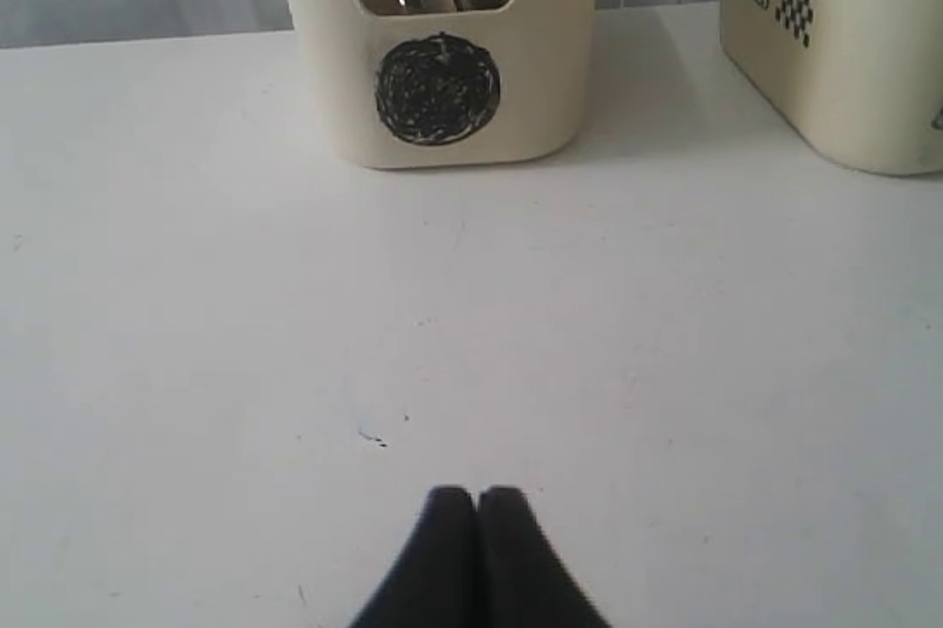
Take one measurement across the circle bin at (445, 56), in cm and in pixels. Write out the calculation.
Actual size ~ 15.5 cm
Edge pixels: (303, 57), (589, 57)
Size in pixels = 589 - 303 = 286 px
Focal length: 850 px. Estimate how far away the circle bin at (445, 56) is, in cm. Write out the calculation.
Depth = focal length * actual size / size in pixels = 850 * 15.5 / 286 = 46.1 cm
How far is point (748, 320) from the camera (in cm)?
37.3
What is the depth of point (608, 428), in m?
0.328
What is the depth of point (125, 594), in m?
0.283
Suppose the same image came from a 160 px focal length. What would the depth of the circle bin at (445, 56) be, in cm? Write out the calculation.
Depth = focal length * actual size / size in pixels = 160 * 15.5 / 286 = 8.7 cm
